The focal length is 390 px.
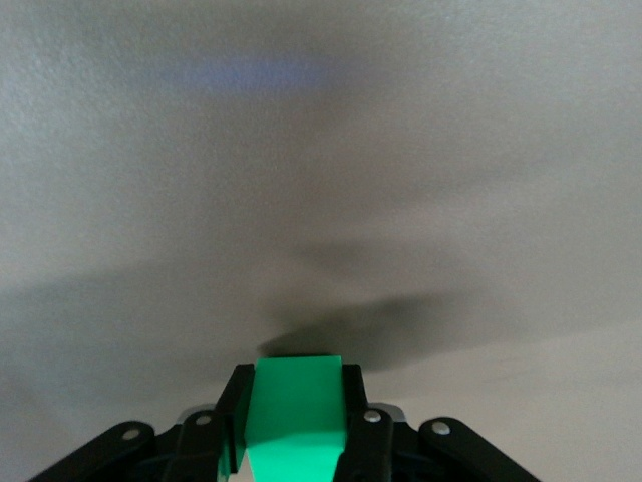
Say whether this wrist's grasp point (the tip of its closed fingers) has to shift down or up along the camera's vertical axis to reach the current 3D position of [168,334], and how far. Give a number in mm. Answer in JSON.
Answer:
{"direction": "up", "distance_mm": 21}

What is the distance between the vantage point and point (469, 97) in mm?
114

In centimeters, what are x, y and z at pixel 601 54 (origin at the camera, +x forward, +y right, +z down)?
(10.8, 7.8, -5.3)

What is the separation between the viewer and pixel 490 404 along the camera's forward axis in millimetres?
186

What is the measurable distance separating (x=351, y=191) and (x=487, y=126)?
4.6 centimetres

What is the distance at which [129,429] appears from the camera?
4.27 inches

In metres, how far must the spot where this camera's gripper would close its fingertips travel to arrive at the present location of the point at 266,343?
0.021

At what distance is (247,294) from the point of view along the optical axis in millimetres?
152

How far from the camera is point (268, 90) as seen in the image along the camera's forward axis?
0.113 meters

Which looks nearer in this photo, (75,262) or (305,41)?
(305,41)

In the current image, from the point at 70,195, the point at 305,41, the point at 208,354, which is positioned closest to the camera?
the point at 305,41

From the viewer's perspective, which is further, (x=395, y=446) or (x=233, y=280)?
(x=233, y=280)

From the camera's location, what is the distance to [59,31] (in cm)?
10.6

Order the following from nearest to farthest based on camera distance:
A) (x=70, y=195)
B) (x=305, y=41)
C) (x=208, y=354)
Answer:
(x=305, y=41) → (x=70, y=195) → (x=208, y=354)

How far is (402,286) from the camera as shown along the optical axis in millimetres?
150

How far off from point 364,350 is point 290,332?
0.033 meters

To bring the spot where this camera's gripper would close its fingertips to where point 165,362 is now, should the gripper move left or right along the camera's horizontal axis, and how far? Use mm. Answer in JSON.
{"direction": "left", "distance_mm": 60}

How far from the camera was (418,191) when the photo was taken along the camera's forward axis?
130mm

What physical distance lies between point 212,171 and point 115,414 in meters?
0.144

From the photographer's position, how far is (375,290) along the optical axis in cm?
15.1

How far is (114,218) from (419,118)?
4.25 inches

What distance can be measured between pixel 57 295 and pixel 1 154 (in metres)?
0.058

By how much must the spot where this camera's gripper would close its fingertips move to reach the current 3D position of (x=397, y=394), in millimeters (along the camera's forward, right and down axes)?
(19, 46, 12)

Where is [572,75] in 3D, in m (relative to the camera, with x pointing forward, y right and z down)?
(0.111, 0.072, -0.048)

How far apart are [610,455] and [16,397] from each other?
306 millimetres

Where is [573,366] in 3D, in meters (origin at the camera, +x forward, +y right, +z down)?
(0.172, 0.112, 0.055)
